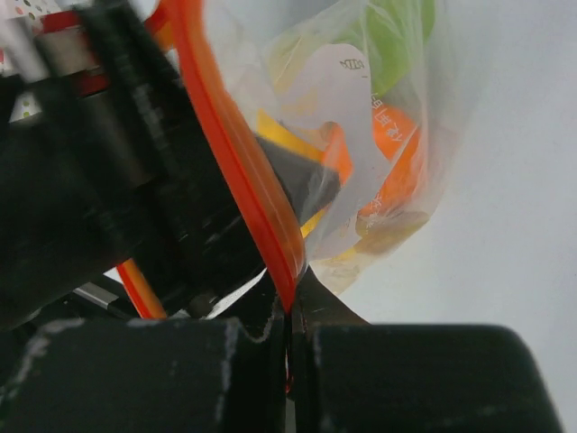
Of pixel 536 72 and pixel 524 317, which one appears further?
pixel 524 317

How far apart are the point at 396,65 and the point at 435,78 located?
33mm

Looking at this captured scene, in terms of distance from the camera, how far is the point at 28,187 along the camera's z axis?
11.0cm

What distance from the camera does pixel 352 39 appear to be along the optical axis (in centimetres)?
29.5

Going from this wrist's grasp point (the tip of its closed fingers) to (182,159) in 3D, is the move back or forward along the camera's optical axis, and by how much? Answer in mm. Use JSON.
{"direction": "back", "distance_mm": 25}

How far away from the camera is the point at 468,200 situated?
30.1cm

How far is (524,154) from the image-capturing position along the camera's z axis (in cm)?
28.0

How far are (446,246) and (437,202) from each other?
0.137 feet

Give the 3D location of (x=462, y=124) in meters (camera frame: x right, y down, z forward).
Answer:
(0.143, -0.074, 0.289)

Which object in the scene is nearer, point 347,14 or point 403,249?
point 347,14

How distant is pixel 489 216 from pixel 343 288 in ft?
0.492

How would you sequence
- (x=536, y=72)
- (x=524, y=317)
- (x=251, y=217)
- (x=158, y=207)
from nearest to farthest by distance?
1. (x=251, y=217)
2. (x=158, y=207)
3. (x=536, y=72)
4. (x=524, y=317)

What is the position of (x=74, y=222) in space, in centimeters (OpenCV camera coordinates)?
(-7.0, 0.3, 11.6)

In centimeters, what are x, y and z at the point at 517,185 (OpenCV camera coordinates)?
(18.8, -2.3, 28.6)

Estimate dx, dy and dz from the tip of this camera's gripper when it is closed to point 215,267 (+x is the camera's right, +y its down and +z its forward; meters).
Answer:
(-0.027, 0.004, -0.012)

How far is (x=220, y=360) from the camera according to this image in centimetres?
3.3

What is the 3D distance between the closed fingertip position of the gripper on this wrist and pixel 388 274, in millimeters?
220

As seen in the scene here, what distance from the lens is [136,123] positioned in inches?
4.52

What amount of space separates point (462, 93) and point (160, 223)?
10.42 inches

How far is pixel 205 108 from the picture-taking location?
9.8 centimetres

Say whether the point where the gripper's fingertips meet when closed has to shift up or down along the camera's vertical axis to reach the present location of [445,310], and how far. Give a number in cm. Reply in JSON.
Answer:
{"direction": "down", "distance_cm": 7.5}

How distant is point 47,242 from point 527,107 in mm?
321

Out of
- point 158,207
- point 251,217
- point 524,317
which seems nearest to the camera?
point 251,217

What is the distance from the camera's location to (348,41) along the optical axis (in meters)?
0.297

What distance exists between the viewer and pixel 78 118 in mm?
107

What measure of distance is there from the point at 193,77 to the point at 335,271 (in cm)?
28.4
